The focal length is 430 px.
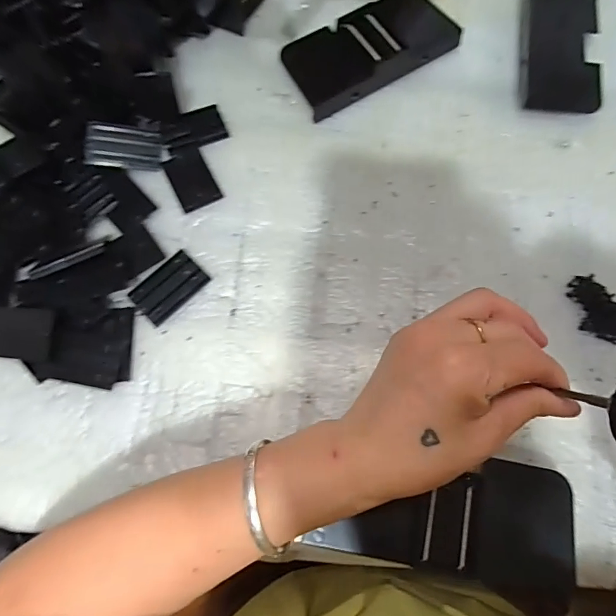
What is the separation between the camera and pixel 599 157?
0.36 metres

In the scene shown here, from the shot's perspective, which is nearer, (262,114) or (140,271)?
(140,271)

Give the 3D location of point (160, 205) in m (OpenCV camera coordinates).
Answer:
(-0.118, -0.082, 0.354)

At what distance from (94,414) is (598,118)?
478mm

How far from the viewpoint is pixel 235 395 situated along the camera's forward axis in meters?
0.31

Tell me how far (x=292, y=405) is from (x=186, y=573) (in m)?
0.13

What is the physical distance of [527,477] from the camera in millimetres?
266

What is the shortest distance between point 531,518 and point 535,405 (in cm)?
10.3

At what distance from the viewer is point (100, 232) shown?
34.2 centimetres

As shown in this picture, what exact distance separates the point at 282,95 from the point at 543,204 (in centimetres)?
24.6

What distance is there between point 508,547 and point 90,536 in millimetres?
230

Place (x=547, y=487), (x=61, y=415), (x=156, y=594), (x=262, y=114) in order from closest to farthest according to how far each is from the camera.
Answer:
(x=156, y=594)
(x=547, y=487)
(x=61, y=415)
(x=262, y=114)

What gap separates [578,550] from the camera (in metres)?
0.27

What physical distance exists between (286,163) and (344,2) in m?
0.20

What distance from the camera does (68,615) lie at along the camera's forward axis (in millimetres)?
190

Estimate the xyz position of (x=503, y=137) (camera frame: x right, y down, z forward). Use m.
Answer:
(0.172, -0.149, 0.370)

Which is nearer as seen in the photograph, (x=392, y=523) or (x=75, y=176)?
(x=392, y=523)

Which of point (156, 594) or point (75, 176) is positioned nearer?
point (156, 594)

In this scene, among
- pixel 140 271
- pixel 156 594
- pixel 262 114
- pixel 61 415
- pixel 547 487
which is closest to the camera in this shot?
pixel 156 594

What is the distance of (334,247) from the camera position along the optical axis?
0.34m

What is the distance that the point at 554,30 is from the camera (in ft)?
1.29

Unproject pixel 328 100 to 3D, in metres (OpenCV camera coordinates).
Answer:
(0.018, -0.180, 0.375)

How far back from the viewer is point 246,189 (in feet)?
1.19
